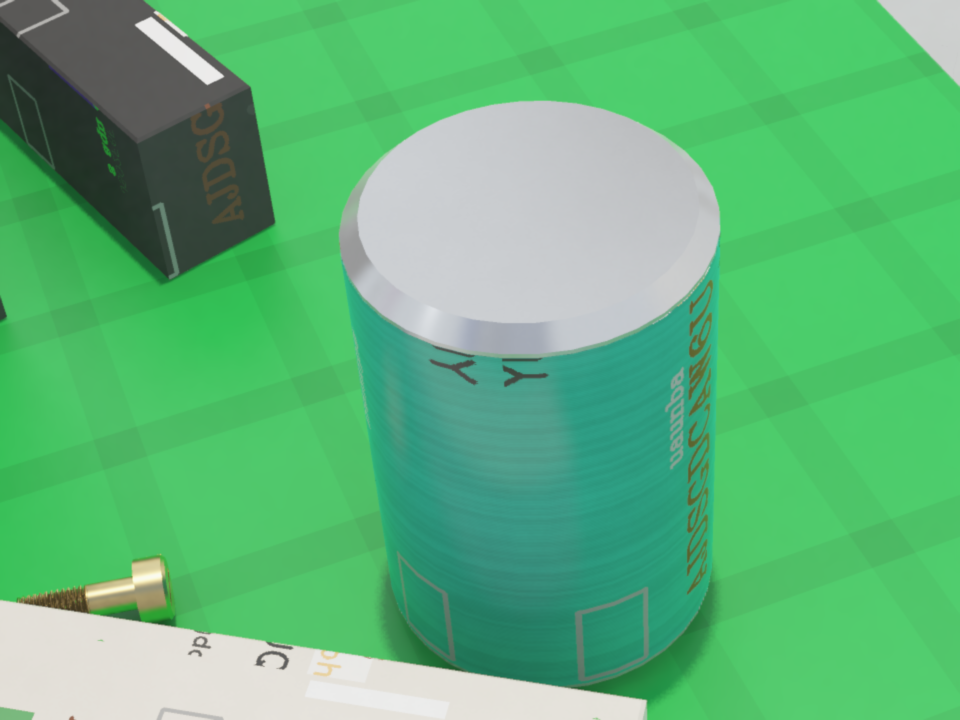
**Camera distance of the can at (539, 385) in meters?**
approximately 0.365 m

**Between the point at (474, 693) and the bolt at (119, 594), what's closest to the camera?**
the point at (474, 693)

**Along the viewing direction, how far away is the point at (388, 278) in meters?**
approximately 0.370 m

**What is the distance between the camera and the point at (447, 684) in meters?**
approximately 0.386 m

**Estimate depth: the point at (496, 347). Measure in meters.**
approximately 0.360 m

**Which would the camera see as farther away: the point at (105, 611) or the point at (617, 204)?**
the point at (105, 611)

**Find the distance between the point at (35, 644) and the camera. Measure in meters.**
approximately 0.400 m

